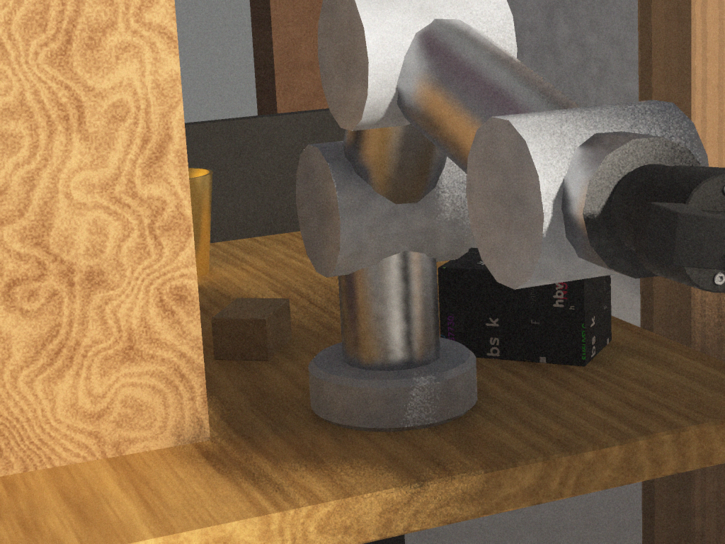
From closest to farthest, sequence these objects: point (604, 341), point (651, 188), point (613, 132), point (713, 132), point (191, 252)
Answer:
point (651, 188) < point (613, 132) < point (191, 252) < point (604, 341) < point (713, 132)

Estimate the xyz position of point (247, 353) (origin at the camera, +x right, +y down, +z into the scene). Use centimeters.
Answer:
(-8.8, 6.2, 110.0)

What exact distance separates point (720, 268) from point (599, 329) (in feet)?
1.776

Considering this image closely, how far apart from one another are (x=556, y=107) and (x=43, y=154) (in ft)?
1.028

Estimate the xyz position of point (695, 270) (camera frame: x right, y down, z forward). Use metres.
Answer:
(0.132, 0.000, 0.571)

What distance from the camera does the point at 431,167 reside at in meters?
0.896

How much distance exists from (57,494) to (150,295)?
0.134 m

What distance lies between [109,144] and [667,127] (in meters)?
0.343

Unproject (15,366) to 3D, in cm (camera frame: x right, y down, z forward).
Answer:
(-21.2, 5.8, 87.7)

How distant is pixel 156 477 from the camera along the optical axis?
0.872 metres

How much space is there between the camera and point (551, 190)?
681 mm

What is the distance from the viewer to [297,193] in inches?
38.10

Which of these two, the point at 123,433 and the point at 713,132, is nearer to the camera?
the point at 123,433

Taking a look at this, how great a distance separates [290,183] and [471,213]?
81.4 centimetres

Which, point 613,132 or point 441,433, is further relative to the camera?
point 441,433

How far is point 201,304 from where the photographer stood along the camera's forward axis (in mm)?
1277

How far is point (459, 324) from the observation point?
42.41 inches

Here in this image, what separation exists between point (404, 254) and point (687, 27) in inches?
43.59

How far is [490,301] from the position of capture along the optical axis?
106.2 cm

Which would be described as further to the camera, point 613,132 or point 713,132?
point 713,132

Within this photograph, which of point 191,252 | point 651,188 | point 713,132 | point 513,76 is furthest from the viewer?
point 713,132

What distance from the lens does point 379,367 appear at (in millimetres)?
942

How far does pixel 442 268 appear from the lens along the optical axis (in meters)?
1.073
